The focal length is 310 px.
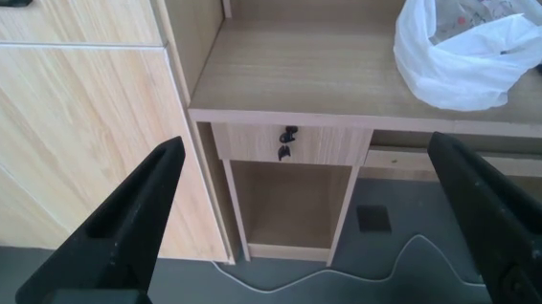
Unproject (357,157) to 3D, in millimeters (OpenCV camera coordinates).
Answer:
(156, 11, 565)

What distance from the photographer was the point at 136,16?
38.9 centimetres

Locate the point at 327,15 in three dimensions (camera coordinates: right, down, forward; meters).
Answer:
(0.120, -0.293, 0.678)

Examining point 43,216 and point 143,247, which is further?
point 43,216

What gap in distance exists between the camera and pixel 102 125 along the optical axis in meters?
0.529

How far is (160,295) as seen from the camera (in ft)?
3.006

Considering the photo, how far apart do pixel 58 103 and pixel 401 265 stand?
970 mm

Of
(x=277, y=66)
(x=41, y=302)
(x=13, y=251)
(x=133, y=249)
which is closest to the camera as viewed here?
(x=41, y=302)

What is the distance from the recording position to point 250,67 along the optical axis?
1.845 ft

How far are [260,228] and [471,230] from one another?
2.778 ft

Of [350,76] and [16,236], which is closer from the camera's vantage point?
[350,76]

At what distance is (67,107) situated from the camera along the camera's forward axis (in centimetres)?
50.4

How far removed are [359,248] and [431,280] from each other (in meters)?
0.226

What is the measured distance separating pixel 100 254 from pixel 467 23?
29.07 inches

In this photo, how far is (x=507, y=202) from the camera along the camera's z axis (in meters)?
0.092

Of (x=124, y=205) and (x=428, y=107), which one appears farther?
(x=428, y=107)

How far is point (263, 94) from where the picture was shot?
20.22 inches

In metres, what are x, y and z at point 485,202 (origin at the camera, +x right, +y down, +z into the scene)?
(0.064, 0.015, 0.092)

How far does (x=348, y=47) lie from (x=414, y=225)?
706 mm

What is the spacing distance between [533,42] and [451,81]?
10.2 centimetres

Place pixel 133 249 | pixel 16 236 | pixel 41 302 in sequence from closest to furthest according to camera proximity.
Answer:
pixel 41 302 < pixel 133 249 < pixel 16 236

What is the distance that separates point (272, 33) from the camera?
63.5 centimetres

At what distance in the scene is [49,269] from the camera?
0.239 feet
